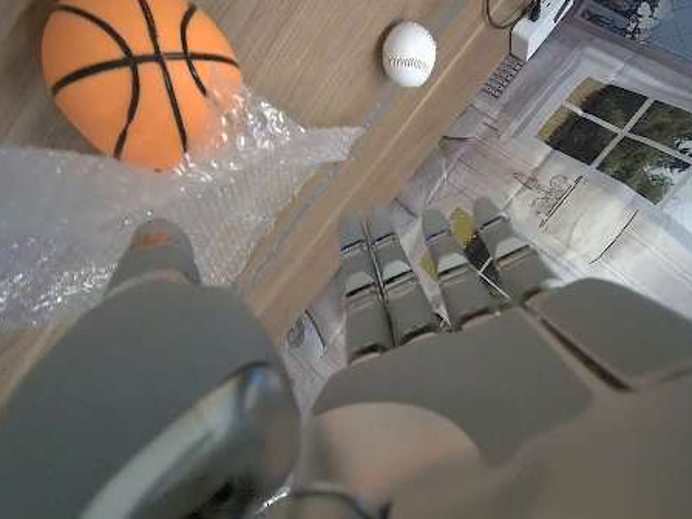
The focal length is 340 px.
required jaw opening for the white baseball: 7.4cm.
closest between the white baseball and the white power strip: The white baseball.
